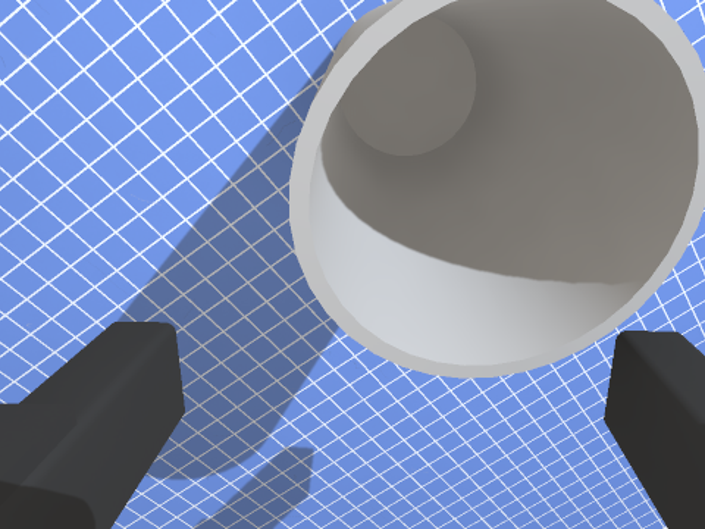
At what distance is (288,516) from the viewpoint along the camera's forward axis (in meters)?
0.263

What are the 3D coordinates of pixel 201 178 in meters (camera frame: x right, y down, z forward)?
(-0.048, -0.027, 0.185)

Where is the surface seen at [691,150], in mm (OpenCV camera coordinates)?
(55, -18, 88)

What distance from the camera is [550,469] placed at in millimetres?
265

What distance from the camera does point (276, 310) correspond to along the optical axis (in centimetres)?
21.0

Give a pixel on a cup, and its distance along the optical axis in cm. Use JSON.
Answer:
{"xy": [500, 177], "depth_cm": 14.9}

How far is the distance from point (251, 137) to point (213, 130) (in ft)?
0.038

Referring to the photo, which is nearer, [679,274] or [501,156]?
[501,156]

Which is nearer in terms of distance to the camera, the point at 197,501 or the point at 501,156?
the point at 501,156

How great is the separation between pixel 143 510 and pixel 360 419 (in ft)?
0.339

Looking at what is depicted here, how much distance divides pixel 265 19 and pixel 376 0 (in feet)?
0.107

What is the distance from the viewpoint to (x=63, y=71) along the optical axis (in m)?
0.167

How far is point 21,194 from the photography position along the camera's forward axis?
0.183 metres

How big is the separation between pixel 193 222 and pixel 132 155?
0.090ft

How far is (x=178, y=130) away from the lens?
177 mm

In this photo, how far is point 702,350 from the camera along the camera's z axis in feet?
0.780

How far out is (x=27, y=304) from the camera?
20.1 centimetres
